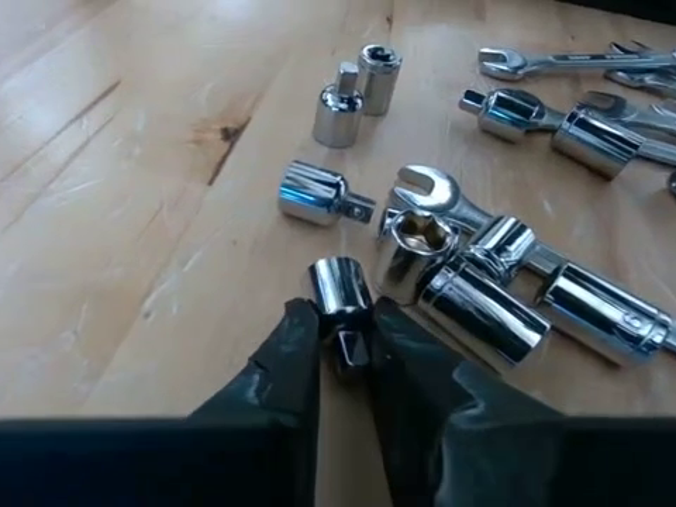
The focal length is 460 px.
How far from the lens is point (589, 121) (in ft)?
0.51

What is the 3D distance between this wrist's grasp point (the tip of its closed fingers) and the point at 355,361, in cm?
1.4

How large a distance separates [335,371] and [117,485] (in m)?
0.07

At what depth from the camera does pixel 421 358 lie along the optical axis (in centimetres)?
7.8

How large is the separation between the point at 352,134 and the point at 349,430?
0.09 metres

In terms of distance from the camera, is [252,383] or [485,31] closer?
[252,383]

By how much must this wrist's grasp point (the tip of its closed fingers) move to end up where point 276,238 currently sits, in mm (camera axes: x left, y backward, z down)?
(15, -9, -22)

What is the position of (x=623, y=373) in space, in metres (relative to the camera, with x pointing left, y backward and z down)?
(-0.066, -0.114, 0.028)

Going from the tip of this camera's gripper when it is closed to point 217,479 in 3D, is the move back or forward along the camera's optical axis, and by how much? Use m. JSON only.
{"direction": "back", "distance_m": 0.075}

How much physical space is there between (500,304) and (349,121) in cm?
7.1

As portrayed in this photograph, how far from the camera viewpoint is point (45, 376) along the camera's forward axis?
0.277ft

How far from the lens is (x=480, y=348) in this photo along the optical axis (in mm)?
106

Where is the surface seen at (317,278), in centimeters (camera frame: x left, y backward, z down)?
(0.5, -10.7, 0.6)

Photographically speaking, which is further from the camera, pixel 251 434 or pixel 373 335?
pixel 373 335

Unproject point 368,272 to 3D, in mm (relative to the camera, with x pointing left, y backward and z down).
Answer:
(-8, -121, 5)

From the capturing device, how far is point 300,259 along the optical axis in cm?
11.6

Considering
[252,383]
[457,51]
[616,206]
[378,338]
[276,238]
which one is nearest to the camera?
[252,383]

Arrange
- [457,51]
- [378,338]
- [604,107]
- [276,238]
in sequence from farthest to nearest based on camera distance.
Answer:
[457,51]
[604,107]
[276,238]
[378,338]

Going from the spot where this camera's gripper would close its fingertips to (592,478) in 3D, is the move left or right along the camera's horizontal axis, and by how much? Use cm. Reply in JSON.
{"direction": "right", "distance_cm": 2.1}

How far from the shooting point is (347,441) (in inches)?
3.62

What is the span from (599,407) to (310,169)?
0.09 metres

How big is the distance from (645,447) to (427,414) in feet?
0.11

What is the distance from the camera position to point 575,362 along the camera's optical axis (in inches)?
4.46

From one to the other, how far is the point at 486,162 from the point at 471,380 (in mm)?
101

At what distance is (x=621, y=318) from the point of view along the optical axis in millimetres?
110

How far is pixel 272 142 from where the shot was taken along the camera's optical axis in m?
0.14

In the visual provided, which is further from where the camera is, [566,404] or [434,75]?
[434,75]
